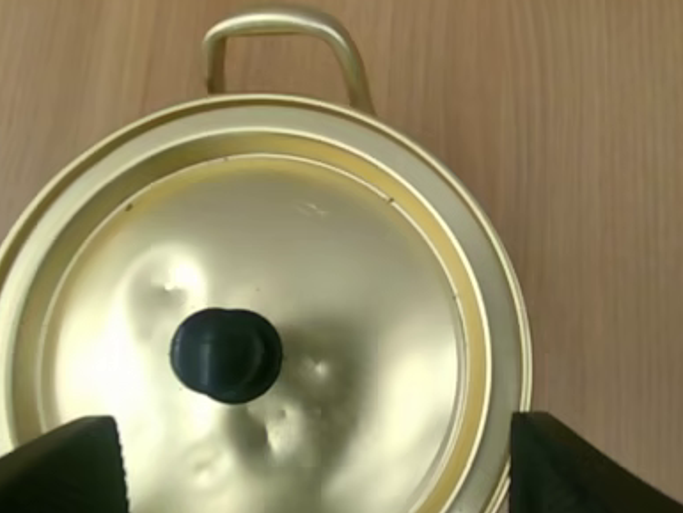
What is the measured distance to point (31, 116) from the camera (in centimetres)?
32.1

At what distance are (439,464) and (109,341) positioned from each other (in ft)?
0.351

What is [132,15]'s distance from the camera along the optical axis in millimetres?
324

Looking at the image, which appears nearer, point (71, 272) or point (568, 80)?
point (71, 272)

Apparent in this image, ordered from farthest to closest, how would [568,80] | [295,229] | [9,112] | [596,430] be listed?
[9,112]
[568,80]
[596,430]
[295,229]

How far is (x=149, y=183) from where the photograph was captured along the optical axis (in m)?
0.227

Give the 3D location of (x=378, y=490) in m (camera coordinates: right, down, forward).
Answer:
(0.011, 0.068, 0.197)

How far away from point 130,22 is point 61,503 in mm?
271

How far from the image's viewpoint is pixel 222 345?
0.589 ft

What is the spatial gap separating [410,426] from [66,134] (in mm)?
211

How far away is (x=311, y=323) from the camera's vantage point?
20.7cm

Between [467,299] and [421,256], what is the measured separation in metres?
0.019

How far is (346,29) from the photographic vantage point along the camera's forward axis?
30.9 cm

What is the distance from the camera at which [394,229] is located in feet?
0.708

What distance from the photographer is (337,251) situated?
0.215 m

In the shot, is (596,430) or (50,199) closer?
(50,199)

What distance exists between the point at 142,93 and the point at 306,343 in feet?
0.549

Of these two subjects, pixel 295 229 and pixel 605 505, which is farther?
pixel 295 229

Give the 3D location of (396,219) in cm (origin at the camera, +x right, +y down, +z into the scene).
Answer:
(1.7, -1.2, 21.7)

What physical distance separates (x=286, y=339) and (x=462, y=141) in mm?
131

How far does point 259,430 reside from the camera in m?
0.200

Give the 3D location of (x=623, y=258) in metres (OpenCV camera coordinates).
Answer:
(0.114, 0.001, 0.272)

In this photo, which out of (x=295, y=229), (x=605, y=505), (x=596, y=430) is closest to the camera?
(x=605, y=505)
